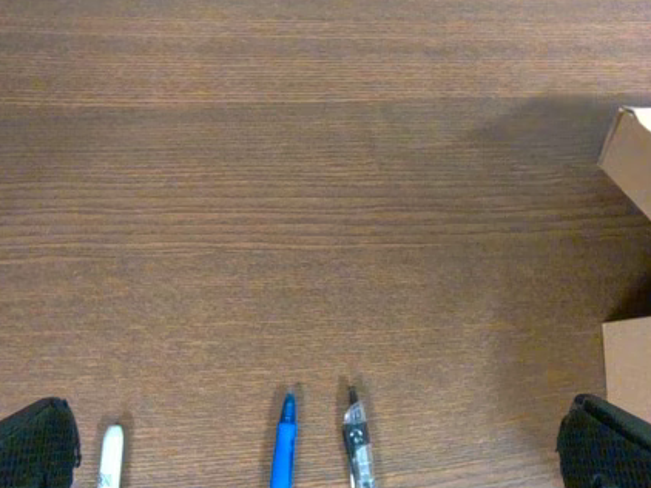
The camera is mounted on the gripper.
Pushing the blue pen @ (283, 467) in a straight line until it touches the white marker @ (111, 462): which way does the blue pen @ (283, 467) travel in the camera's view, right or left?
Left
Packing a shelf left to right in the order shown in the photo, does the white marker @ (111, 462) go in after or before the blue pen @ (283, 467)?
Before
